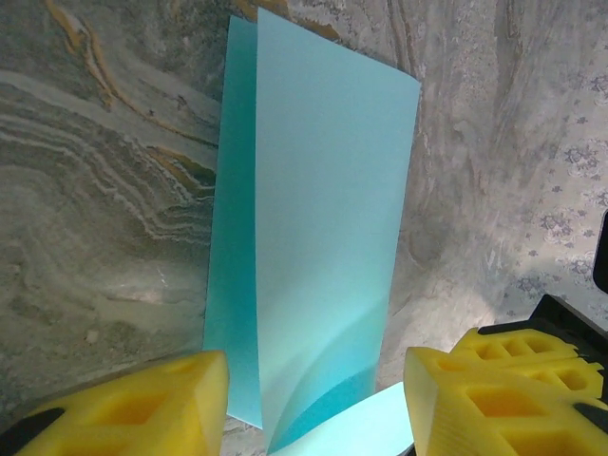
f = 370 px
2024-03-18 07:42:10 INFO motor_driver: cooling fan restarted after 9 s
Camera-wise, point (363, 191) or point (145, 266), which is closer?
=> Point (145, 266) is closer to the camera.
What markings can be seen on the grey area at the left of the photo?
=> Wavy, marble-like veins
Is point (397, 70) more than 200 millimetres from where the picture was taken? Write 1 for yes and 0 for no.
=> 0
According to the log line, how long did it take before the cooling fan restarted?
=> The cooling fan restarted after 9 s.
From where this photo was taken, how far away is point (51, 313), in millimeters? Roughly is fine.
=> 67 millimetres or so.
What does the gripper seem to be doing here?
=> It seems to be folding or unfolding a sheet of paper.
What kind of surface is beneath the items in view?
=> A grey, stone-look surface
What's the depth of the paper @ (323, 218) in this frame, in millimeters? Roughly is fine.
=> Looks like 118 millimetres.
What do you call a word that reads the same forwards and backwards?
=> A palindrome
